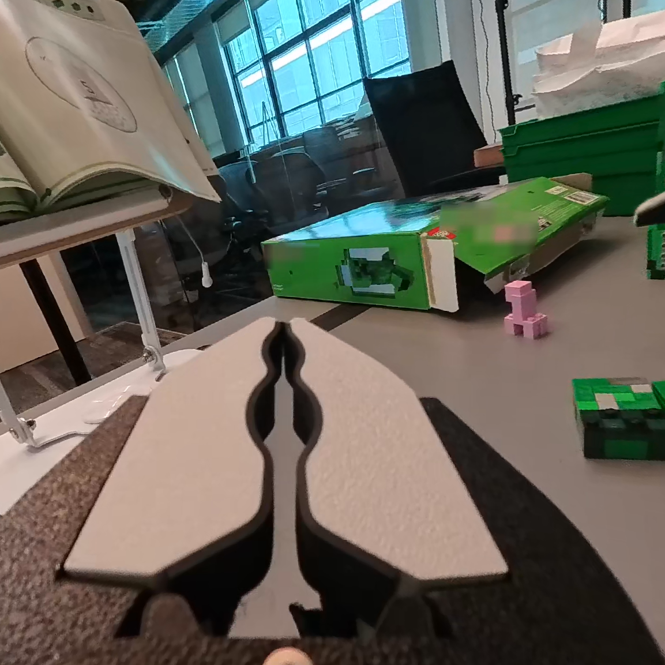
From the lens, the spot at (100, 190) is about 33.8 cm away.
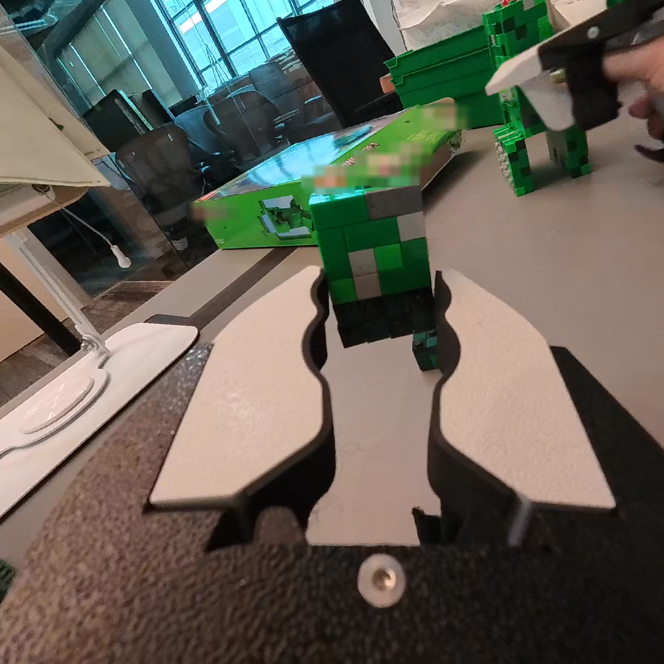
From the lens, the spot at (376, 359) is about 25.7 cm away.
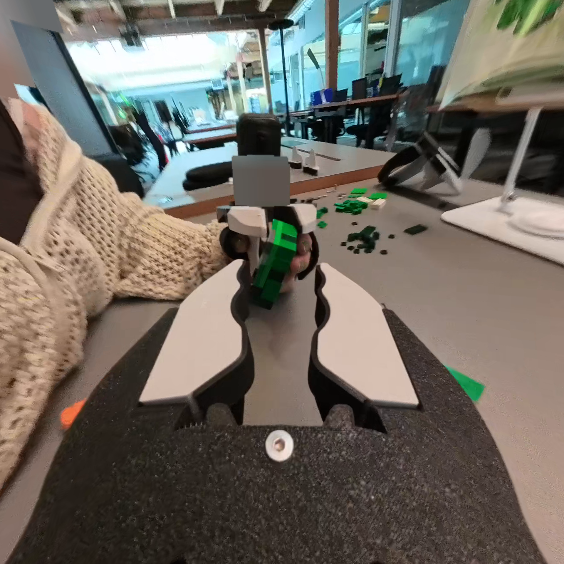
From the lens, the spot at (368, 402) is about 6.2 cm away.
